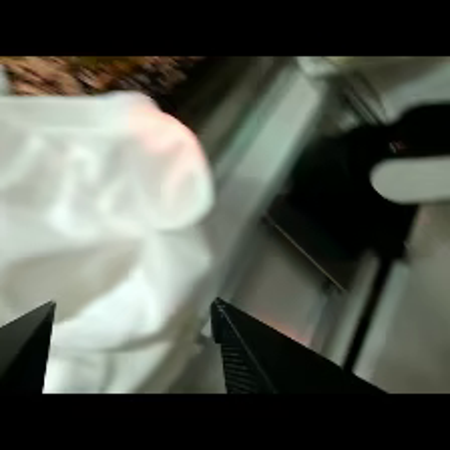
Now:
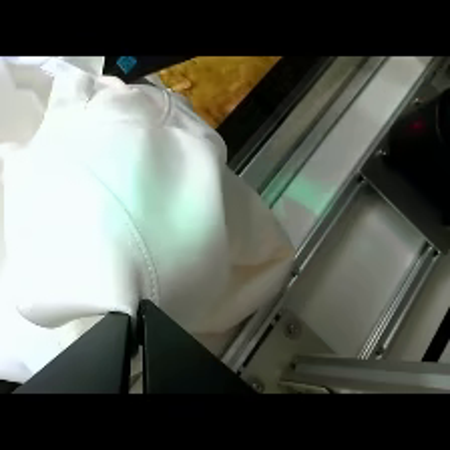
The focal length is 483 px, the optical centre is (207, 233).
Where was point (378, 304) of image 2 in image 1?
hidden
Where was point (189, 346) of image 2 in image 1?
on the gripper
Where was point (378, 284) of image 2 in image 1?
hidden
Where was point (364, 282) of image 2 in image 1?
hidden
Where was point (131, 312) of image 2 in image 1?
on the gripper
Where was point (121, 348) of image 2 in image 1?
on the gripper
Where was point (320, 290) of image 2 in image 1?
hidden
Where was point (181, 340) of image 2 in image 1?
on the gripper
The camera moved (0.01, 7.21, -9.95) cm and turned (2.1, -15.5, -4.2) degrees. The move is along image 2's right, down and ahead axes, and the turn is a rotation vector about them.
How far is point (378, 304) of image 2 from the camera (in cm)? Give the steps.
Same point in image 1: hidden, so can't triangulate
Estimated depth: about 51.6 cm
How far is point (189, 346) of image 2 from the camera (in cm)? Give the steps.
Same point in image 1: it moves with the camera, so can't triangulate
Estimated depth: about 12.3 cm
